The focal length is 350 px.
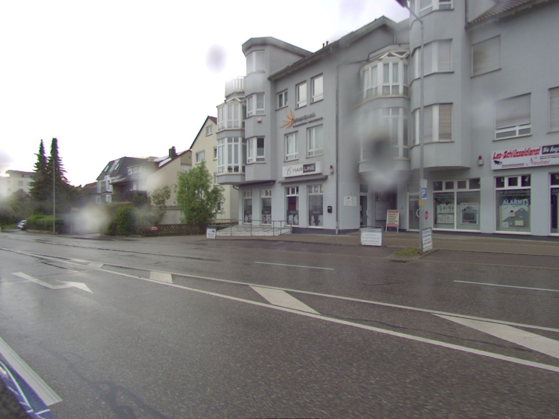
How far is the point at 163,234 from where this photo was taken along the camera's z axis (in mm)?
30934

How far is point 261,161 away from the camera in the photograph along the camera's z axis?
22686mm

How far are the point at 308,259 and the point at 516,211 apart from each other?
9.73m

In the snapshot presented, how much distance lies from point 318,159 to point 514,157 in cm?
926

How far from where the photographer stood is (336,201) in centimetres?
1831

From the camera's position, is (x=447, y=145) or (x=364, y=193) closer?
(x=447, y=145)

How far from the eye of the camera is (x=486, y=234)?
1524cm

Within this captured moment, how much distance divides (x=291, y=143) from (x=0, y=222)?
67.6 meters

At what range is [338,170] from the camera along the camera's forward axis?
59.7 feet

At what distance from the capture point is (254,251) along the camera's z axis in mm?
15088

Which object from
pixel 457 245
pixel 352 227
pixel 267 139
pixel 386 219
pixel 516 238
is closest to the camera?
pixel 457 245

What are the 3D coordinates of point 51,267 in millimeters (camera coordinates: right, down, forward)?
(-7186, 1794, 11254)

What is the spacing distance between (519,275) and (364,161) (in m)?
8.39

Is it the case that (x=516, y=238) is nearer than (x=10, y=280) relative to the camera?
No

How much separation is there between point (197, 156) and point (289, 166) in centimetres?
2270

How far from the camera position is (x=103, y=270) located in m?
10.4

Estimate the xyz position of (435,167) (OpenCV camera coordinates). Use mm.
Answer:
(7186, -1872, 15842)

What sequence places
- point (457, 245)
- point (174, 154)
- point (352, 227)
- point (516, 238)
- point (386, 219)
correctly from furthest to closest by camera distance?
point (174, 154) > point (386, 219) > point (352, 227) > point (516, 238) > point (457, 245)

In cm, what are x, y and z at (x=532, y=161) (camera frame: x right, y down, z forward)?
(1018, -187, 1366)

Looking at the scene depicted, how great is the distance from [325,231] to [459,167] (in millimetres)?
7338

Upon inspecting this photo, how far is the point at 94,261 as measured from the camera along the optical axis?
12.8 metres

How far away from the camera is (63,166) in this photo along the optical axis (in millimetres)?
77113

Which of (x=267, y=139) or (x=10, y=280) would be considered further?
(x=267, y=139)
